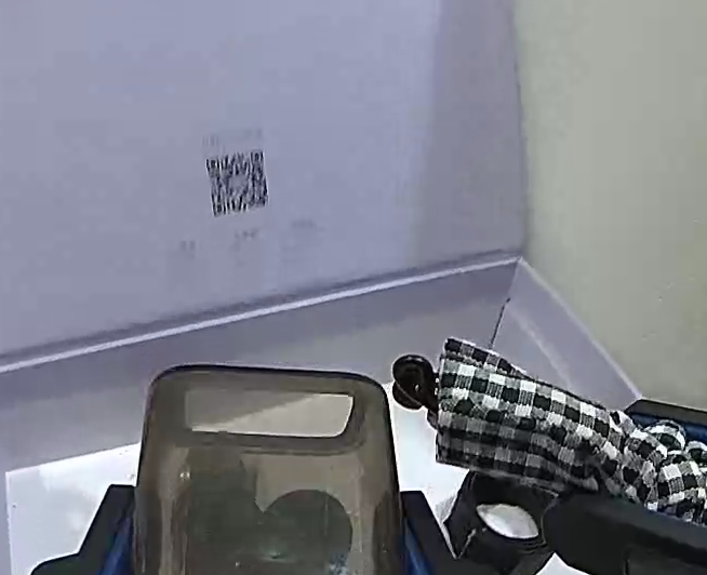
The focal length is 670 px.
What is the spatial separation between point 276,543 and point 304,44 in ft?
0.55

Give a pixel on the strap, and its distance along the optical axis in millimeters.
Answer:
(565, 429), 114 millimeters

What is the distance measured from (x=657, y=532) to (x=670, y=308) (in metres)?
0.15

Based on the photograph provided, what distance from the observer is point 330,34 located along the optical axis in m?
0.21

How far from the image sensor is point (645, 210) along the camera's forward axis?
0.23 metres

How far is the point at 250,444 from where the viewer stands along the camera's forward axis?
10.0 centimetres

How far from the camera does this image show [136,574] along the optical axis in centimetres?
8.5

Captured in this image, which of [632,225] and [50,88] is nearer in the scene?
[50,88]

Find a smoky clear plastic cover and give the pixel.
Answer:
(268, 510)

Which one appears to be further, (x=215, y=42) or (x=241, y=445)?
(x=215, y=42)

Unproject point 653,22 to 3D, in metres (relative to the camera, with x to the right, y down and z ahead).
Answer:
(0.104, -0.090, 0.197)

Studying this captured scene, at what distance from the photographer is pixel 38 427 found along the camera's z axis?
21.7 centimetres

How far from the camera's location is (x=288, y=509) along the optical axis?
94 mm

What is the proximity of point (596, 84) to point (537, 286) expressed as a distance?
81 mm

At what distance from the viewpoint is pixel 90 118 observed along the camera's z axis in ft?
0.62

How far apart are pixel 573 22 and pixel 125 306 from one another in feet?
0.61

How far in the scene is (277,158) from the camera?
0.704ft

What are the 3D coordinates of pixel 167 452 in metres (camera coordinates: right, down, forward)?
(-0.029, 0.026, 0.097)

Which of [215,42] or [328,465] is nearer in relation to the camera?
[328,465]
